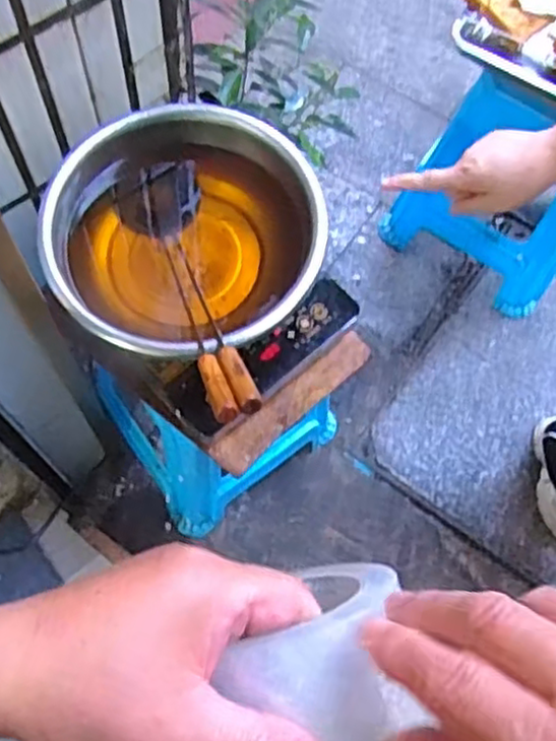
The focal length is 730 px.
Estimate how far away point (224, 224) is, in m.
0.877
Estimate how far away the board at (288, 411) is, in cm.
101.8
